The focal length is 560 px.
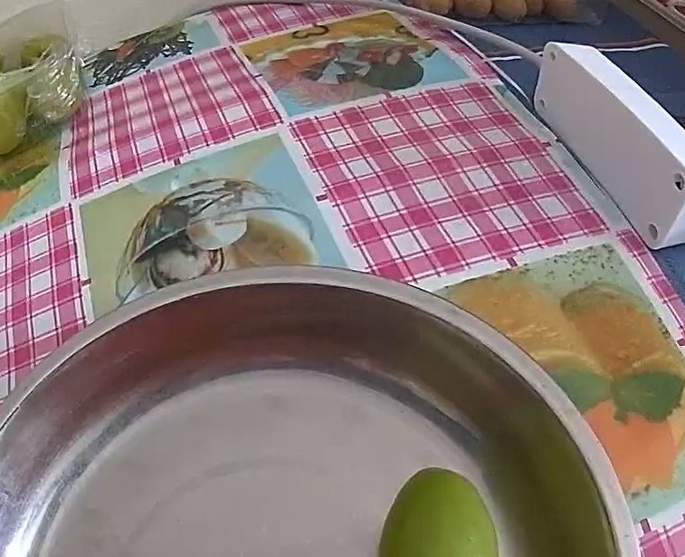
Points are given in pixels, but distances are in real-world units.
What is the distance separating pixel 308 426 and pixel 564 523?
3.81 inches

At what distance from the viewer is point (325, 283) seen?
194 mm

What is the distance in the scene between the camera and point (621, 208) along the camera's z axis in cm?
25.9

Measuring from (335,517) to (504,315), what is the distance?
0.347 ft

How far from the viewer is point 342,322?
19.8 centimetres

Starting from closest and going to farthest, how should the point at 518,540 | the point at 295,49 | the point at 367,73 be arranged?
the point at 518,540 → the point at 367,73 → the point at 295,49

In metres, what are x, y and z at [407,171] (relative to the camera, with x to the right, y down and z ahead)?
(0.033, -0.054, 0.275)

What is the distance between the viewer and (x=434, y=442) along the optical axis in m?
0.187

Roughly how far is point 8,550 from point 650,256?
306 millimetres

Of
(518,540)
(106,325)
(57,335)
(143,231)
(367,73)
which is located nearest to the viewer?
(518,540)

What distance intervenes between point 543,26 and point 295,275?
0.322 metres

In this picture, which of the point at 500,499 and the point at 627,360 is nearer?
the point at 500,499

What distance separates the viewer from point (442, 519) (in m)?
0.145

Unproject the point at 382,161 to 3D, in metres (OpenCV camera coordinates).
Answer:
(0.022, -0.060, 0.280)

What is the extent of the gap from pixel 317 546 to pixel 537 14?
0.403m

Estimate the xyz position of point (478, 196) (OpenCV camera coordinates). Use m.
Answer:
(0.066, -0.042, 0.264)

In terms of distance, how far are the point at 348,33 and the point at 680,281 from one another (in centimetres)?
26.4

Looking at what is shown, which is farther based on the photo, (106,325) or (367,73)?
(367,73)

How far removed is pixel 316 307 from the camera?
0.197m

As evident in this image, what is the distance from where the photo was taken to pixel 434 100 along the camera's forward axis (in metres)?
0.311

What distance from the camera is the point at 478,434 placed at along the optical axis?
0.599 feet

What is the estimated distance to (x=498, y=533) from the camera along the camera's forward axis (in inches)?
6.54

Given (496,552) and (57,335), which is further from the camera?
(57,335)
